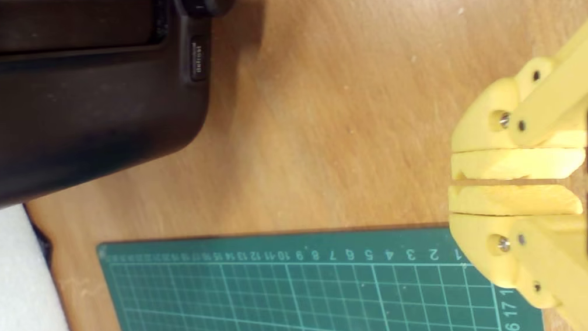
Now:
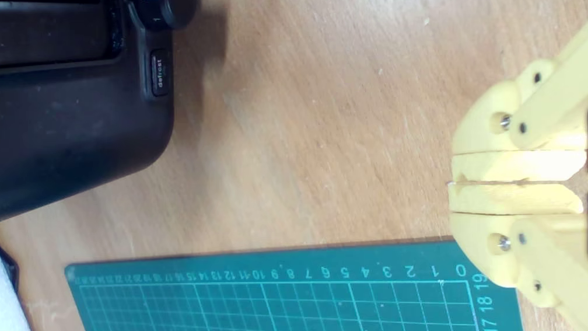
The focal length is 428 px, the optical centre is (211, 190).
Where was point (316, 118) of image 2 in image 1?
[347, 105]
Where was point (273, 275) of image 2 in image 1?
[298, 257]
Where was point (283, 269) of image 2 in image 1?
[308, 250]
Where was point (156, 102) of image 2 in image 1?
[193, 87]
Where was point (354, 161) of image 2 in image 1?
[384, 147]
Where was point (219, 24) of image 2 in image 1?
[257, 11]
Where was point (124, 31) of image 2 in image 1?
[168, 18]
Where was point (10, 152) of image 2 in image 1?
[63, 129]
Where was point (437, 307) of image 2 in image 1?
[459, 289]
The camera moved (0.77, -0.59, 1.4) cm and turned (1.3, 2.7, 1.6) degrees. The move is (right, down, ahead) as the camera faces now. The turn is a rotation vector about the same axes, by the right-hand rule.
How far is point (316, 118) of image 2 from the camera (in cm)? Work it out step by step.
In image 1: (347, 105)
Lens distortion: small
Without the rotation = (347, 105) rotated by (-1.3, -2.7, -1.6) degrees = (322, 113)
Disparity in x = 322 - 316 = 6 px, too small to triangulate
Depth ~ 27.7 cm
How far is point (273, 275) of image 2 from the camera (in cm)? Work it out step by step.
In image 1: (298, 257)
Lens distortion: small
Without the rotation = (298, 257) rotated by (-1.3, -2.7, -1.6) degrees = (279, 264)
Disparity in y = 264 - 275 = -11 px
Pixels from centre = 264 - 190 = 74 px
Depth = (focal length * move down - pixels from centre * move ahead) / disparity = (428 * (-0.59) - 74 * 1.4) / (-11) = (-252.52 - 103.6) / (-11) = -356.12 / (-11) = 32.4 cm
